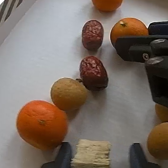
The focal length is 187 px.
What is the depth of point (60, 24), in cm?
16.6
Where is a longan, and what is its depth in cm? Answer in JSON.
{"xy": [69, 93], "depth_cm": 12.3}
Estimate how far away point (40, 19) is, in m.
0.17
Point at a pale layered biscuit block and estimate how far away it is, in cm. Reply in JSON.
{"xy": [91, 162], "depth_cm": 10.0}
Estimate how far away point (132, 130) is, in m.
0.14
